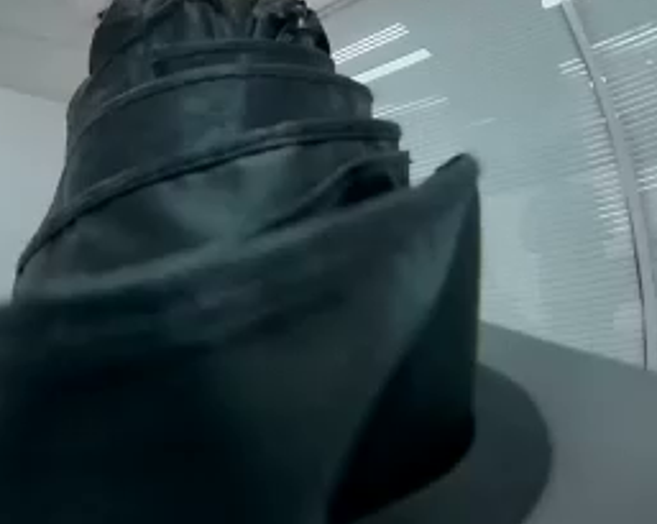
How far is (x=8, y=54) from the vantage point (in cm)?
243.5

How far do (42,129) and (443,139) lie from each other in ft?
11.011

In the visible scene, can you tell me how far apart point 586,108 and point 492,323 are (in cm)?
92.6

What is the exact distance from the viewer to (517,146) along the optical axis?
61.48 inches

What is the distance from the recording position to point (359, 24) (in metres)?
1.856

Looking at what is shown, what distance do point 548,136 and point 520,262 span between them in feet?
1.661

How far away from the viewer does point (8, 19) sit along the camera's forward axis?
2.351 meters

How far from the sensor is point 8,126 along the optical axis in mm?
2526

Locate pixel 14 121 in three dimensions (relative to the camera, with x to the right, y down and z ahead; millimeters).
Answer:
(-2783, -1056, 2559)

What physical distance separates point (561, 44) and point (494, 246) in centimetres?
86.5

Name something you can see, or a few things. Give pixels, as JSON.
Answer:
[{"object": "umbrella", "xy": [198, 228]}]

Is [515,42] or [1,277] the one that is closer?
[515,42]

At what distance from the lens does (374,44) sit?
1831 millimetres

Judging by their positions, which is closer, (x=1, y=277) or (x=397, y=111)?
(x=397, y=111)

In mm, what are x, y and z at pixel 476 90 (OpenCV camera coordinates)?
(688, -700, 1607)

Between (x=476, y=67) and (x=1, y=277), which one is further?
(x=1, y=277)

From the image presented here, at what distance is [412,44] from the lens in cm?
172.2

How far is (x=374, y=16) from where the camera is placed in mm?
1803
